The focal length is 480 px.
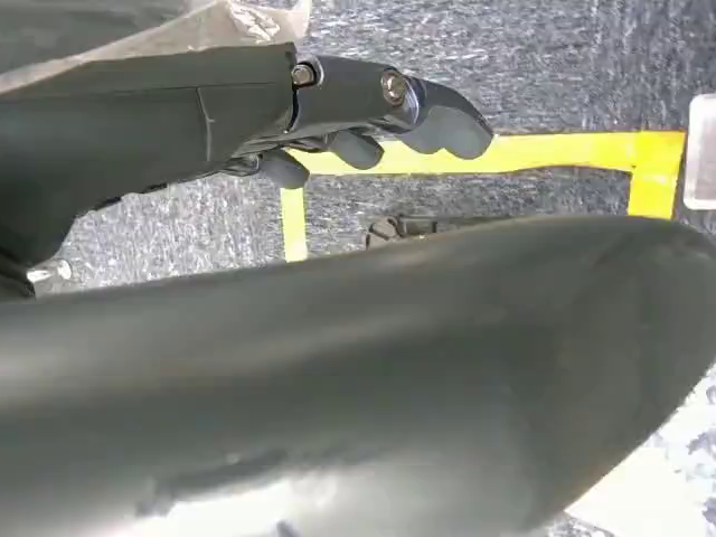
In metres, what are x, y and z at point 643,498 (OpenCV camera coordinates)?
(0.300, 0.242, 0.498)

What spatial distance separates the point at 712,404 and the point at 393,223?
36.4 centimetres

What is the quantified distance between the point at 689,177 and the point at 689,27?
4.84 inches

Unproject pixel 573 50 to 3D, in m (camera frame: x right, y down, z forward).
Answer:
(0.196, -0.198, 0.435)

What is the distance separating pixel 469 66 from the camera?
0.480m

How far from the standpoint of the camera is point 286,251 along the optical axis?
0.633 metres

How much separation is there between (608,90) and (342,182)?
0.967 feet

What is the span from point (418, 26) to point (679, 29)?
23.3 cm

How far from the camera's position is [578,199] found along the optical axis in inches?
18.26

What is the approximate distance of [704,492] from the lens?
46.7 cm

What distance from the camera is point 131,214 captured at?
2.437 ft

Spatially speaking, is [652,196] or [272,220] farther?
[272,220]

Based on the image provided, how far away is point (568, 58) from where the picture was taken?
0.438 m

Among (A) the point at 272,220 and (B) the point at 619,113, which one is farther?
(A) the point at 272,220

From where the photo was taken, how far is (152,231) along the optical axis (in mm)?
730

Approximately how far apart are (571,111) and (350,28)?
0.250 meters

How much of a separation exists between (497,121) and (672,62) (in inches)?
5.97

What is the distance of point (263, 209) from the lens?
2.096 feet

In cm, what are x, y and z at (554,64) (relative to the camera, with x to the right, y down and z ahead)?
(18.2, -19.0, 44.4)

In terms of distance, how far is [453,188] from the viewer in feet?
1.709

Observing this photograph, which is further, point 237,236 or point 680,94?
point 237,236
